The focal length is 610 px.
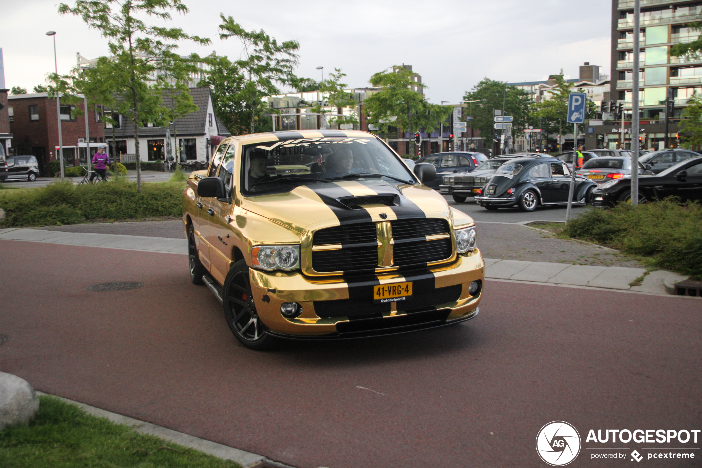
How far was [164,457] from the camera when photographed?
3.34 meters

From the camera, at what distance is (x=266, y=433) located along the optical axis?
378cm

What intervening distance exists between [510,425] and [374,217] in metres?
1.85

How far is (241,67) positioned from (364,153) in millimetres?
21611

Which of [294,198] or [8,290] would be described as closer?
[294,198]

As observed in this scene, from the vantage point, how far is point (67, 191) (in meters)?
16.1

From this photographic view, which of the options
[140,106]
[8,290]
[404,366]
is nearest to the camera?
[404,366]

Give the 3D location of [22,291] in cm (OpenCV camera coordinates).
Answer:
(-434, 76, 802)

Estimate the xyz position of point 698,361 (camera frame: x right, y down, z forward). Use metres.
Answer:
(2.85, 1.05, 4.99)

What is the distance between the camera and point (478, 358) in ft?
16.9

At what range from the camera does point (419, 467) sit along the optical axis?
335 centimetres

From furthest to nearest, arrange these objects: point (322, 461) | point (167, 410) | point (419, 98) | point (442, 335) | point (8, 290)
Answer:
point (419, 98) → point (8, 290) → point (442, 335) → point (167, 410) → point (322, 461)

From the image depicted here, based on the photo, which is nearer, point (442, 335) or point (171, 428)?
point (171, 428)

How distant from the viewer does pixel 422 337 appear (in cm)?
576

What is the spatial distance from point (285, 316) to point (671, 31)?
85831 mm

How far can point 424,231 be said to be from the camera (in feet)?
16.5

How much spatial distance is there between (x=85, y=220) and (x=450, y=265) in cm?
1305

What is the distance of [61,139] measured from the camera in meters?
45.1

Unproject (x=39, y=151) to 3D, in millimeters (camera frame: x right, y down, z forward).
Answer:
(-26404, -6996, 51375)

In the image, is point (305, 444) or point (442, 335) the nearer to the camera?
point (305, 444)

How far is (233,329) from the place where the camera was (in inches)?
213

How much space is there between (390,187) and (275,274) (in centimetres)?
145

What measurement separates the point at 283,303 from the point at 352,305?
21.3 inches
